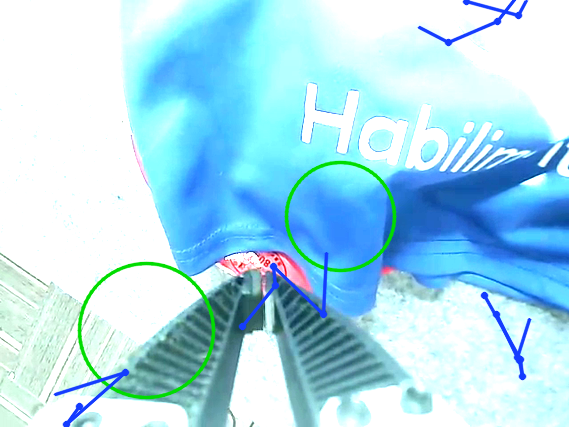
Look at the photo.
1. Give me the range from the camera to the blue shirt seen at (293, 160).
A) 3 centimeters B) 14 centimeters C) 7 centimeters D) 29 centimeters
B)
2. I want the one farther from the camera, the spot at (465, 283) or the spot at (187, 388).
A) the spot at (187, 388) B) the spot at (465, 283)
B)
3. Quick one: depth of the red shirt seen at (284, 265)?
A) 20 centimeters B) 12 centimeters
A)
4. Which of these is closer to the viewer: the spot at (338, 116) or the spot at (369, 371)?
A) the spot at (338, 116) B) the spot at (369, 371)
B)
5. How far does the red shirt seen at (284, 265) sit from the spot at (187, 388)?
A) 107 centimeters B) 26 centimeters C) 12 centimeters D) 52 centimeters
C)
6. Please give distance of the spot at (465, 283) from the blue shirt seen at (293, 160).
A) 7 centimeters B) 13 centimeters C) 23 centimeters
B)
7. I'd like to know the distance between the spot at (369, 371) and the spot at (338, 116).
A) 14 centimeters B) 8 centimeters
B)
